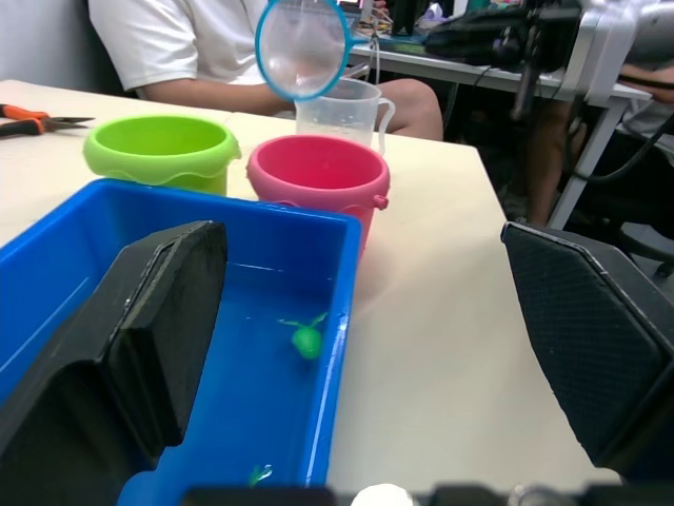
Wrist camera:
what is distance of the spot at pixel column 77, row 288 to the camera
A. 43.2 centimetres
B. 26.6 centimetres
B. 26.6 centimetres
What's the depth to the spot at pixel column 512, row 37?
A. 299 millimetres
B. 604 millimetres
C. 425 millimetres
A. 299 millimetres
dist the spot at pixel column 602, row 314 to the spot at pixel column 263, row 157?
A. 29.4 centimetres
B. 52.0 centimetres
A. 29.4 centimetres
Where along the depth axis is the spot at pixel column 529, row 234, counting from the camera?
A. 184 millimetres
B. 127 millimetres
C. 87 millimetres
C. 87 millimetres
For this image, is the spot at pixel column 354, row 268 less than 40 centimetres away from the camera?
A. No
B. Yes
B. Yes
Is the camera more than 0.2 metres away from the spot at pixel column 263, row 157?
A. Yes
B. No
A. Yes
